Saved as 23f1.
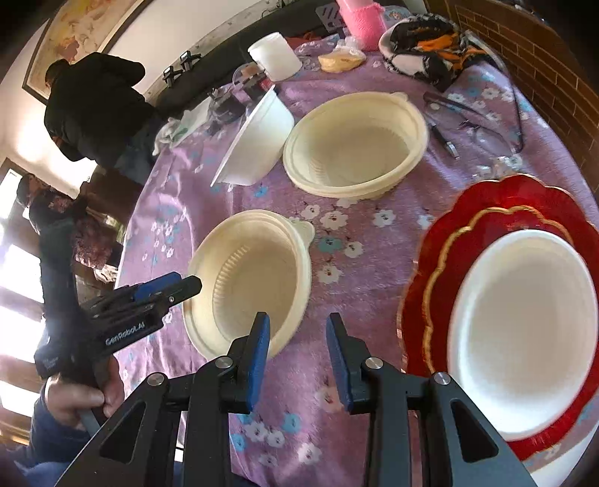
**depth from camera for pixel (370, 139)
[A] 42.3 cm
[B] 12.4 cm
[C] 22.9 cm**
C

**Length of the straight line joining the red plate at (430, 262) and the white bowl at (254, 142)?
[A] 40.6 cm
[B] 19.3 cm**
B

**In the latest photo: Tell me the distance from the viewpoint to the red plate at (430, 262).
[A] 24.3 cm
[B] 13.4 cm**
B

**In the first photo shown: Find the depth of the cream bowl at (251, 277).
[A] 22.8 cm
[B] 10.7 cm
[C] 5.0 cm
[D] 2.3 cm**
A

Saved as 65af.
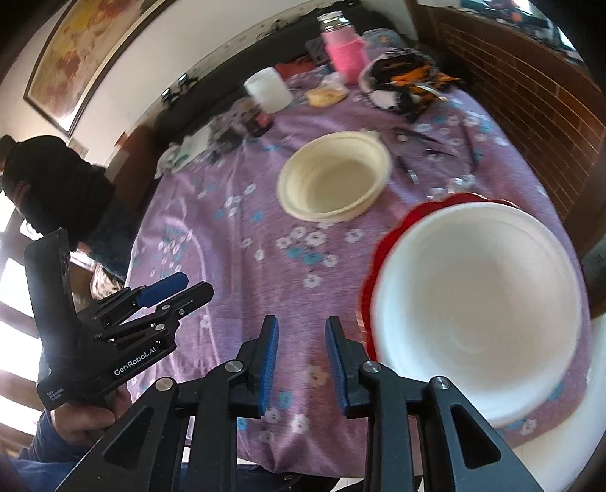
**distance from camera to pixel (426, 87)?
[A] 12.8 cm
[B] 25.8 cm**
B

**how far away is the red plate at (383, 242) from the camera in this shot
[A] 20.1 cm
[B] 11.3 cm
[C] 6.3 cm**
A

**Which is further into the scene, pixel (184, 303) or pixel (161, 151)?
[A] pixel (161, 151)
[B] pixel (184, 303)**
A

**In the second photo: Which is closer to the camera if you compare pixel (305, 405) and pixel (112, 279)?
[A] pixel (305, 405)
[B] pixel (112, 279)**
A

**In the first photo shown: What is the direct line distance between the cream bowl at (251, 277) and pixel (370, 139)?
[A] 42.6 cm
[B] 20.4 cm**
B

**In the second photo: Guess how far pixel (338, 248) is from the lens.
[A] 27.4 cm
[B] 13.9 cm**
A

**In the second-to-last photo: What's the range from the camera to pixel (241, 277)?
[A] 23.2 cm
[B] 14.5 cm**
A

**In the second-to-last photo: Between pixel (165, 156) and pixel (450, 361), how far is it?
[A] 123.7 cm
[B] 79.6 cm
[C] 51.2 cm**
B

